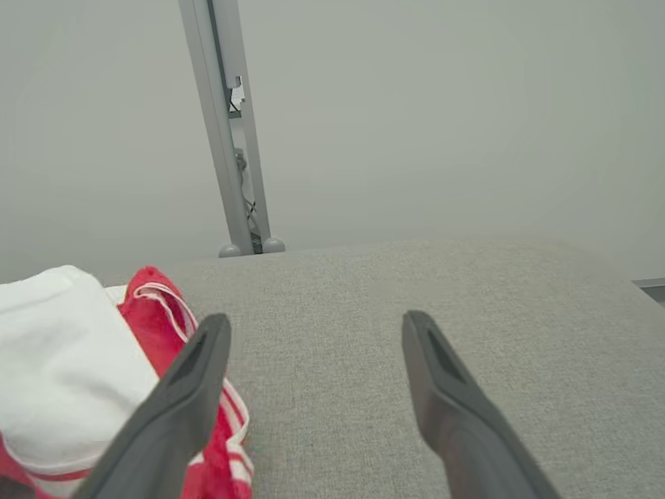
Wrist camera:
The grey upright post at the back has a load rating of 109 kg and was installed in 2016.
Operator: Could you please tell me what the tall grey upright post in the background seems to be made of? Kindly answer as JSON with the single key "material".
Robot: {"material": "metal"}
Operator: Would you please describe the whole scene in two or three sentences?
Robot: Two dark gripper fingers reach over a flat, speckled grey surface, with a crumpled red and white cloth lying on the left. Behind the surface there is a plain pale wall and a tall grey upright post with some cables visible in it.
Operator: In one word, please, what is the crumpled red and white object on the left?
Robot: Cloth
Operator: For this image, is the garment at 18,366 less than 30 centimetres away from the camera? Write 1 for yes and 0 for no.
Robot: 1
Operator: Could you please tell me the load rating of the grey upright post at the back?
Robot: The grey upright post has a load rating of 109 kg.
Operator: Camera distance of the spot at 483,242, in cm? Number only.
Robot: 46.1
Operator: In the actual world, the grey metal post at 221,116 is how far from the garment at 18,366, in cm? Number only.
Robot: 53.8
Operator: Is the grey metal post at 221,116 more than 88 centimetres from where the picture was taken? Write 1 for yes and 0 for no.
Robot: 0
